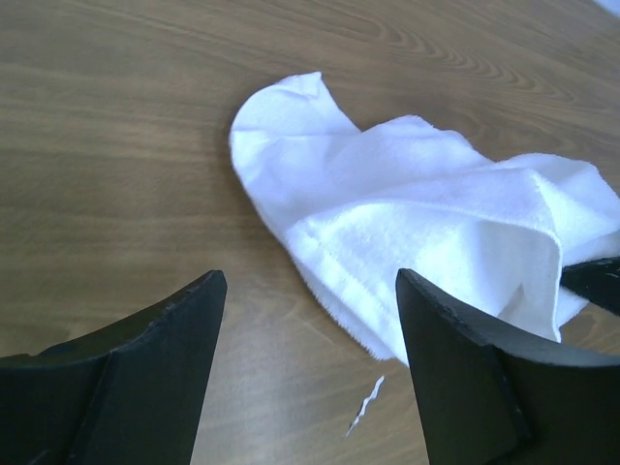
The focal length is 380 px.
Input: The surface at (x=132, y=451) closer than 40 mm to the lens? Reply YES or NO.
Output: NO
Input: In terms of depth, which comes first from the camera: the surface at (x=273, y=126) or the surface at (x=66, y=173)?
Output: the surface at (x=66, y=173)
Input: For the log: distance between the surface at (x=589, y=158) and the surface at (x=332, y=400), in millimetres?
Output: About 477 mm.
Input: Compute the depth of the surface at (x=149, y=282) in camera coordinates. Give it in millimetres.
Output: 199 mm, roughly.
Input: Determine the additional camera distance of the surface at (x=589, y=158) over the surface at (x=271, y=349). Give it in millimetres.
Output: By about 264 mm.
Input: how far away is the surface at (x=332, y=400) from the camera in this shot
Give it in millimetres.
Output: It's about 247 mm away.
